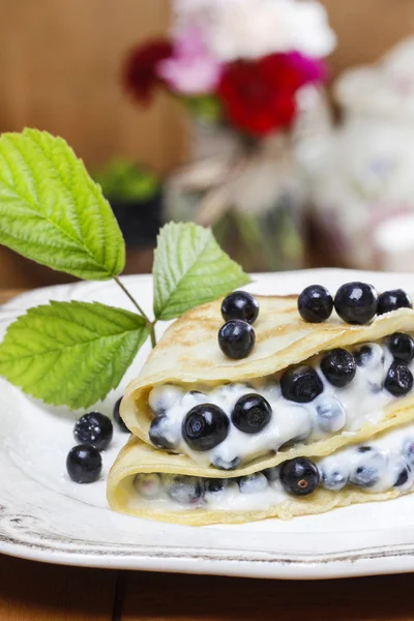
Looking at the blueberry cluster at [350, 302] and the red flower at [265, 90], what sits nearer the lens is the blueberry cluster.
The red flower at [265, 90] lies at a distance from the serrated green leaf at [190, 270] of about 0.25 metres.
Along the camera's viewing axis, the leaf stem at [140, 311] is 0.45 metres out.
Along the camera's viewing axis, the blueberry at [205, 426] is 0.39 metres out.
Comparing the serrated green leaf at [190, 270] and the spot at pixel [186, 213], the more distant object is the spot at pixel [186, 213].
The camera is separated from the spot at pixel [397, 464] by 0.41 metres.
